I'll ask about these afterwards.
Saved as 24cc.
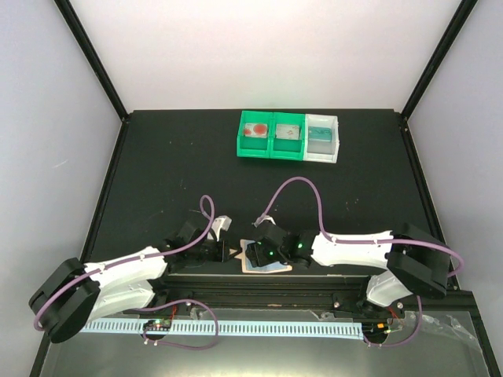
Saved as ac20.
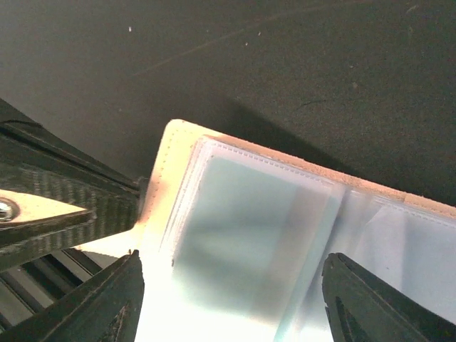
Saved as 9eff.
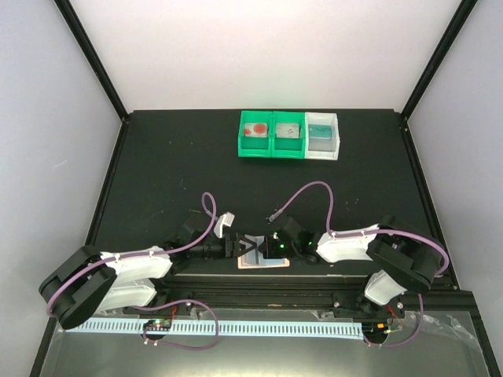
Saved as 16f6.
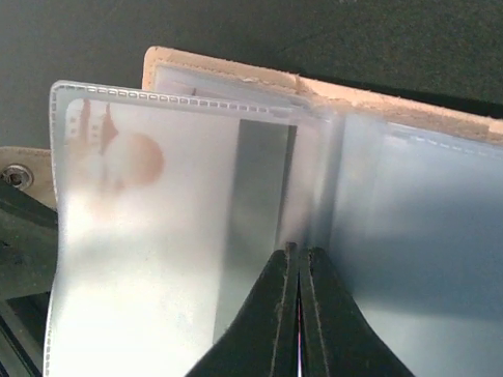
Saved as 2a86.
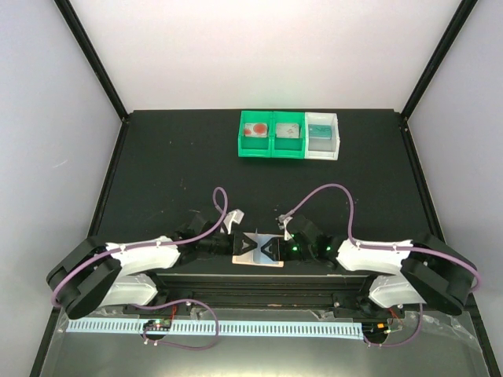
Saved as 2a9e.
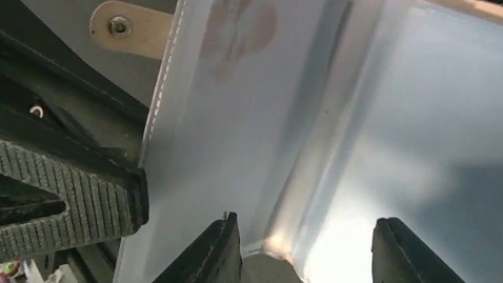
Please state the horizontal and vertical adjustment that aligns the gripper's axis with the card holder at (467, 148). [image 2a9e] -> Just 1.7 inches to the right and 0.4 inches up.
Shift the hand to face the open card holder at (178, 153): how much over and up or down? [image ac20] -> Move 0.9 inches to the left and 1.1 inches up.
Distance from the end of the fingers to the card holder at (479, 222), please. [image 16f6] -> Distance is 1.7 inches.
